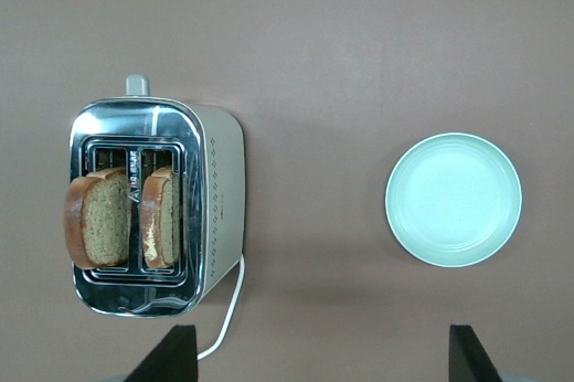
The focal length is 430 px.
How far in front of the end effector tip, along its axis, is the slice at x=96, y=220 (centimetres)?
In the pointing direction, the distance still to close between the jaws and the slice at x=96, y=220 is 28.4 cm.
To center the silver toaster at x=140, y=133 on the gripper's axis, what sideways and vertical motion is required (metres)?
The alignment correction needed for the silver toaster at x=140, y=133 in the gripper's own frame is 0.220 m to the left and 0.076 m up.
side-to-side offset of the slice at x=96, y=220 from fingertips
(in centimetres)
With respect to the gripper tips, the lateral displacement of the slice at x=96, y=220 is 25.9 cm to the left.
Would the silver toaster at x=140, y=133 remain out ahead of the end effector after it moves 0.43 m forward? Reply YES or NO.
NO
